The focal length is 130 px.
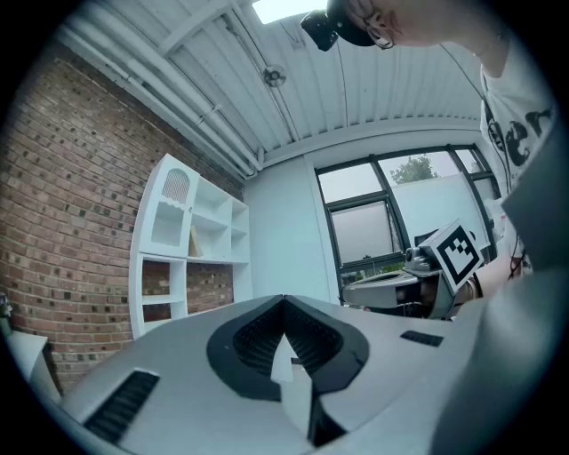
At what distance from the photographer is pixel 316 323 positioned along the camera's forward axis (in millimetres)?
67

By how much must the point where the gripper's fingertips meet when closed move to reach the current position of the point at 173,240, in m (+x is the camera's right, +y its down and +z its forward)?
(-0.688, 0.027, 0.571)

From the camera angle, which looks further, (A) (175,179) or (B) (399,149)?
(B) (399,149)

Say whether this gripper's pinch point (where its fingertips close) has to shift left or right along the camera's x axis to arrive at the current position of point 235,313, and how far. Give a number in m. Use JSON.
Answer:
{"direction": "left", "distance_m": 0.041}

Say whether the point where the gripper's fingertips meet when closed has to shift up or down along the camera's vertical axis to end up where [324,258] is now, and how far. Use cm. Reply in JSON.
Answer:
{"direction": "down", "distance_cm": 28.4}

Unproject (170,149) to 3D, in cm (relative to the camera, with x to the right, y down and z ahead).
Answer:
(-110.0, -74.4, 94.3)

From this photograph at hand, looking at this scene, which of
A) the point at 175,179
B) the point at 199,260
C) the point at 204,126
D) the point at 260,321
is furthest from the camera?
the point at 204,126

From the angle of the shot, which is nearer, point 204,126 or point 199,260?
point 199,260

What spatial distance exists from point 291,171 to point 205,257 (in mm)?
1562

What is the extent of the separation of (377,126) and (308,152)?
1109 millimetres

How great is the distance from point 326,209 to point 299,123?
49.33 inches

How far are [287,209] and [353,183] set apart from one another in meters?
1.068

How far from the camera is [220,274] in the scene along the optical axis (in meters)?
1.328

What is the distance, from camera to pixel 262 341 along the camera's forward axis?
2.86 inches

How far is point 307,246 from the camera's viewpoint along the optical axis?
1503mm

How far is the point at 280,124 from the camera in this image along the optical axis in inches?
61.71

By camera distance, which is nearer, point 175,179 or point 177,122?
point 175,179

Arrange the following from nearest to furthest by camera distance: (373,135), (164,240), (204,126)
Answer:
1. (164,240)
2. (204,126)
3. (373,135)

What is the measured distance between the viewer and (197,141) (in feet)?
4.041

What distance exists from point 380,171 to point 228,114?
2211 mm

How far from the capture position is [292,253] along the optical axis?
1.533 meters

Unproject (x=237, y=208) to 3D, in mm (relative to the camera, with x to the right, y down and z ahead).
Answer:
(-538, -215, 1468)

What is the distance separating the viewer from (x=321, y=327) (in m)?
0.063

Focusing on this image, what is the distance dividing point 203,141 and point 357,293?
1790 millimetres

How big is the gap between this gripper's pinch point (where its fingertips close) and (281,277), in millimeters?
1485

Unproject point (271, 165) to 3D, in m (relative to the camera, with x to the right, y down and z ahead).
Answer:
(-0.216, -0.982, 2.018)

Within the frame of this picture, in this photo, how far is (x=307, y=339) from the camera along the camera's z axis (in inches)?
2.82
